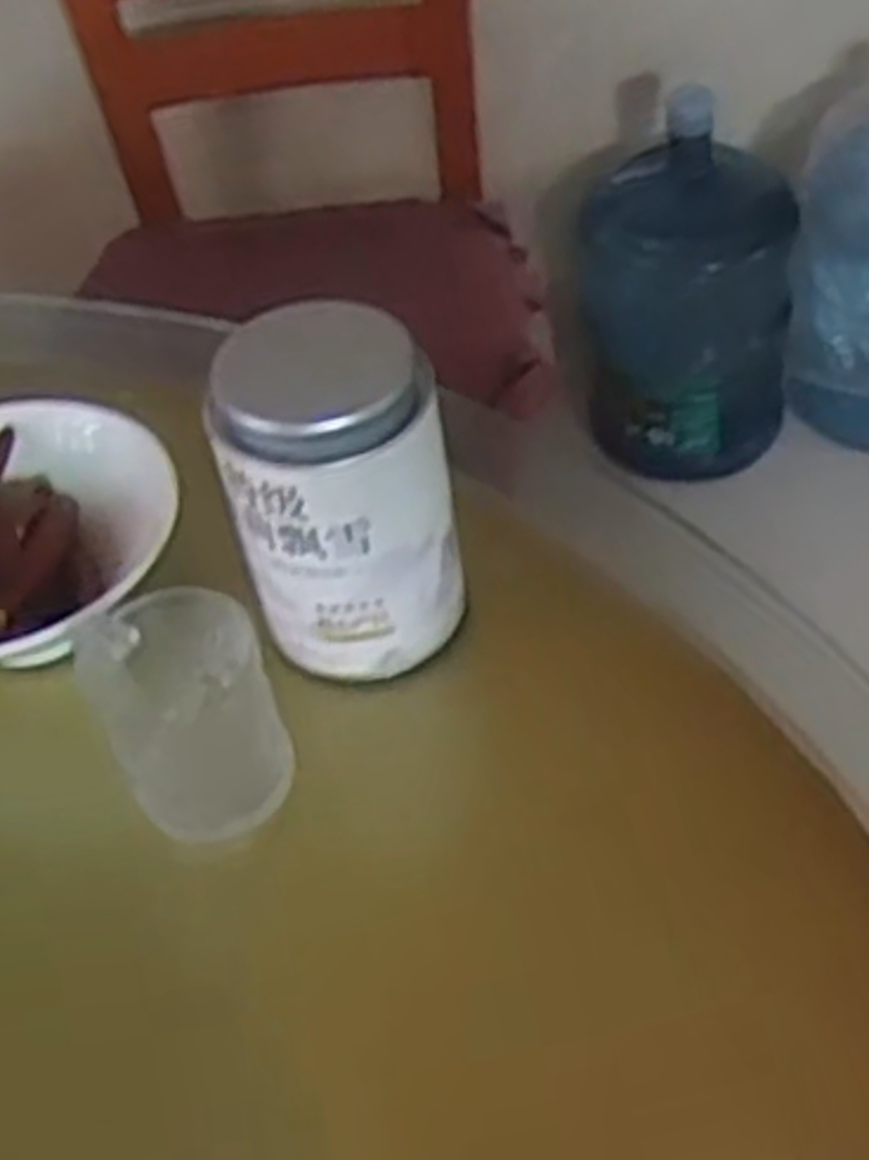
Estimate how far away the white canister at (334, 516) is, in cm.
66.7
